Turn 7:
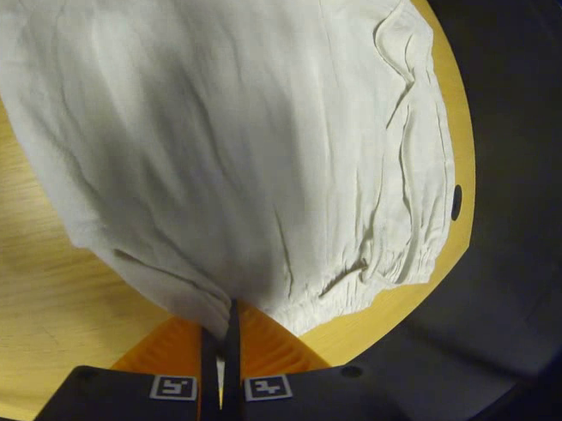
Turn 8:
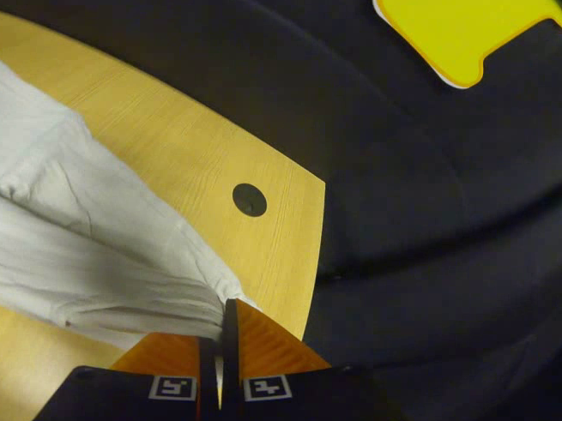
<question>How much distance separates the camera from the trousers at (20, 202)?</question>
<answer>180 millimeters.</answer>
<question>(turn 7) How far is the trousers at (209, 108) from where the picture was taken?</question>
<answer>120 millimeters.</answer>
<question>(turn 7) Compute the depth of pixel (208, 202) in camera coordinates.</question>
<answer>127 millimeters.</answer>
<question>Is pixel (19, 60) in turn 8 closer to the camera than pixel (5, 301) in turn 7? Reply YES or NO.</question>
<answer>NO.</answer>
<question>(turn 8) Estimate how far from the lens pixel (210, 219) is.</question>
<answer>342 millimeters.</answer>
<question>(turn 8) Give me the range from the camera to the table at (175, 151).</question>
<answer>354 millimeters.</answer>
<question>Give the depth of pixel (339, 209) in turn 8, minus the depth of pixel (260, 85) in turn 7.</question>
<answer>424 millimeters.</answer>
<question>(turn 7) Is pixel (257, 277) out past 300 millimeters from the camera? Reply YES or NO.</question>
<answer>NO.</answer>
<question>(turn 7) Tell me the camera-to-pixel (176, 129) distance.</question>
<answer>112 millimeters.</answer>
